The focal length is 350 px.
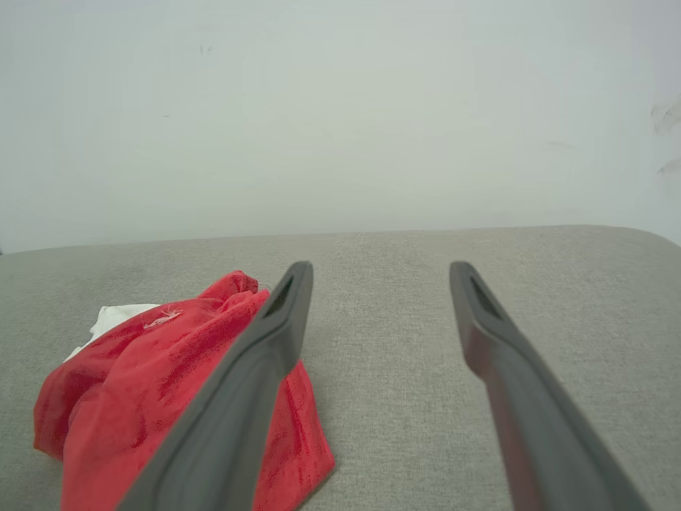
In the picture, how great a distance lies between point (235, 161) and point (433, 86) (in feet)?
1.18

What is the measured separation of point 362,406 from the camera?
0.25 m

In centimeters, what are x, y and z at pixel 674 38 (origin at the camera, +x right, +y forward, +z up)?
(48.0, 42.8, 31.5)

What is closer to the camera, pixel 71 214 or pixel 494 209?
pixel 494 209

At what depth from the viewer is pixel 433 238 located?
0.45m

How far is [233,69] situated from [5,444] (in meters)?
0.53

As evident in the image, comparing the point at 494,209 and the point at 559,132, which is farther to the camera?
the point at 494,209

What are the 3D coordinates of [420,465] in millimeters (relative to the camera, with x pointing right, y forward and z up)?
(49, 209, -130)

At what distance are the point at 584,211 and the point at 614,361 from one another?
0.43 metres

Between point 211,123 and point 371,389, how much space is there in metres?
0.53

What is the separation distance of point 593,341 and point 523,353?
0.26 metres

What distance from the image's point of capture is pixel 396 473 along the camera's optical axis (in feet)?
0.68

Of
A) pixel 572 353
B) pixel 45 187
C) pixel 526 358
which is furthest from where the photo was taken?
pixel 45 187

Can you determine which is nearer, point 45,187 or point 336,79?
point 336,79

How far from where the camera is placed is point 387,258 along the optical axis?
16.09 inches

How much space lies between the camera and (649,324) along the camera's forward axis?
27.1 centimetres

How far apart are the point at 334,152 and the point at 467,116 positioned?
0.736 feet

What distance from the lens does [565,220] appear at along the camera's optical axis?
1.933 feet

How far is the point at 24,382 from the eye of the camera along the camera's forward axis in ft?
1.04

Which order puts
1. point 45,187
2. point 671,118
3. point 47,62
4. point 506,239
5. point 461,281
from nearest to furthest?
point 461,281
point 506,239
point 671,118
point 47,62
point 45,187

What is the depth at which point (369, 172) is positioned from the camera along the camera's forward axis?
1.973ft

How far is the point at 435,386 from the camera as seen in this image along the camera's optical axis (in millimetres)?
250

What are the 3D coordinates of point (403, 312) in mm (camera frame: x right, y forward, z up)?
(59, 321, -53)
